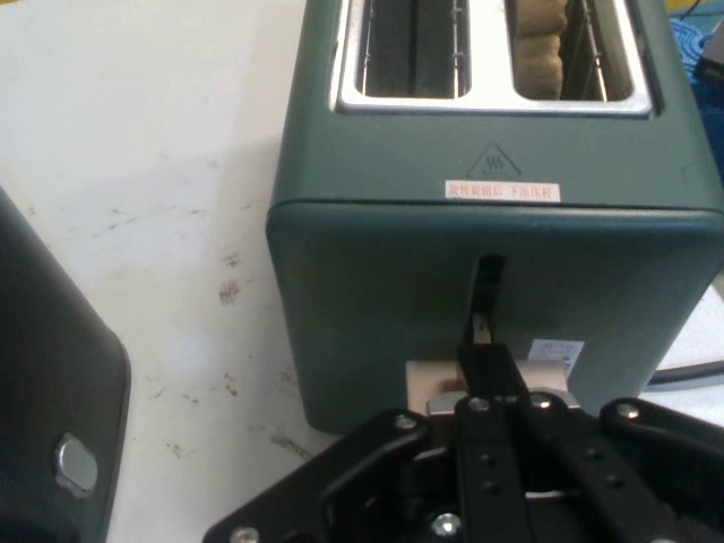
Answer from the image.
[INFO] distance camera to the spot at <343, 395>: 269 millimetres
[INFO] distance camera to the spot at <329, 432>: 303 millimetres
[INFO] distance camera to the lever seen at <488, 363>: 170 millimetres
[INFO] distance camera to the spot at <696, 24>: 1104 millimetres
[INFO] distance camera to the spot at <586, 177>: 186 millimetres
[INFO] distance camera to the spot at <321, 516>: 109 millimetres
